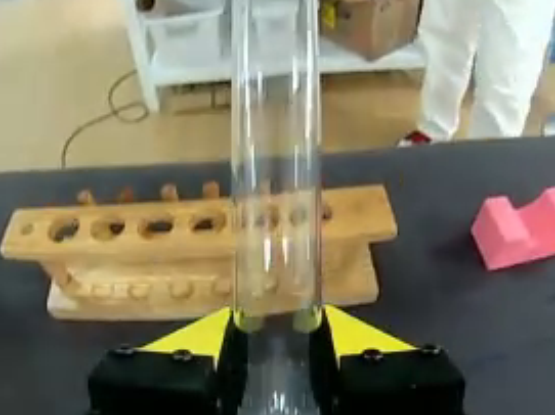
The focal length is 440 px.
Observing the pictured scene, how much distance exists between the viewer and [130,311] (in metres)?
0.290

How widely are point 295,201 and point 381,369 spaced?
42 millimetres

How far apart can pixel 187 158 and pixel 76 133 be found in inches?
21.11

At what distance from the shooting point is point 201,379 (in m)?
0.076

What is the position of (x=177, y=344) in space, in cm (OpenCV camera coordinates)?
(-2.2, 3.1, 9.2)

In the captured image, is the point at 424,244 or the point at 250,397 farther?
the point at 424,244

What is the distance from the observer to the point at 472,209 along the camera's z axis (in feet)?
1.139

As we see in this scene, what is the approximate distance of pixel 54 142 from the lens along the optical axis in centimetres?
162.4

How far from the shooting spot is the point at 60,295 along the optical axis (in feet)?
0.959

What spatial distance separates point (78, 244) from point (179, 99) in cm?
158.8

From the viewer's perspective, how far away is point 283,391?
0.098 meters

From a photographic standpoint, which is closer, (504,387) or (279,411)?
(279,411)

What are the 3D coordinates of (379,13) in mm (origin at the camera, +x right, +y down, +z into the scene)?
(364, -686, 1398)

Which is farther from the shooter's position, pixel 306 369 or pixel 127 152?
pixel 127 152

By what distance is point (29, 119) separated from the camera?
1727 millimetres

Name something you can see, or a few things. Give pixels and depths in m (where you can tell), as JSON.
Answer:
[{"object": "wooden rack", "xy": [199, 246], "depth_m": 0.234}, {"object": "clear tube", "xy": [273, 88]}]

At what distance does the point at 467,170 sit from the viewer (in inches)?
14.85

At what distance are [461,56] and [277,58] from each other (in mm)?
1214
